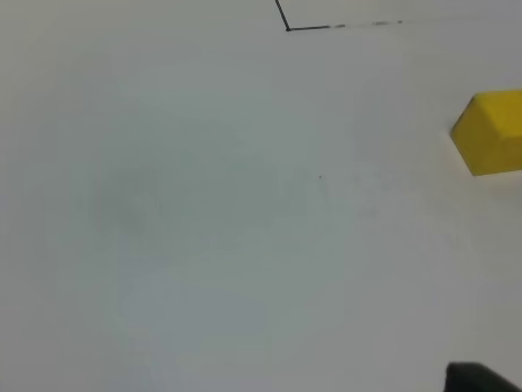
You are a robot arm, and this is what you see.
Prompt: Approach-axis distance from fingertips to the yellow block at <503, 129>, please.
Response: 31.8 centimetres

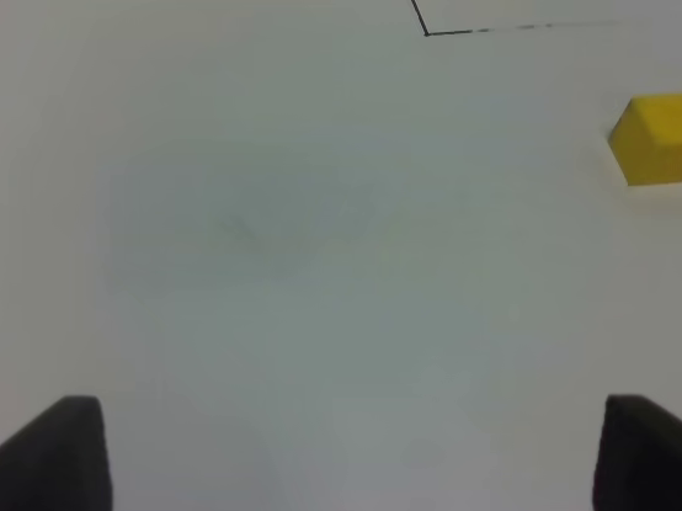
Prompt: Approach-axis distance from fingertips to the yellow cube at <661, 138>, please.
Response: 32.1 centimetres

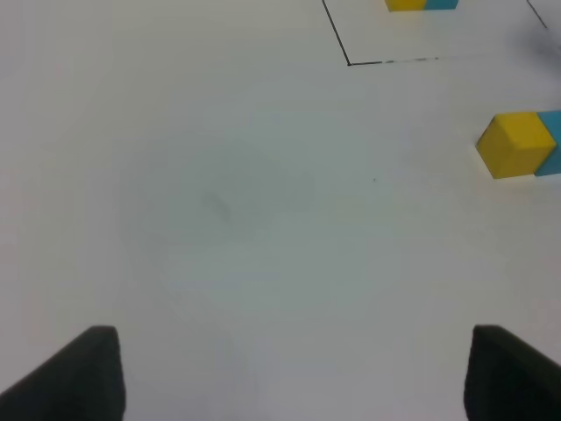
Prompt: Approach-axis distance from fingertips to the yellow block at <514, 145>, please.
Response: 31.8 centimetres

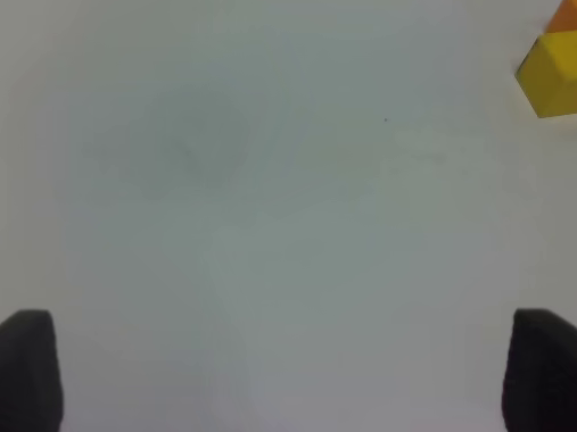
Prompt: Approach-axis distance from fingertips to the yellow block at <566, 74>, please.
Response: 31.9 centimetres

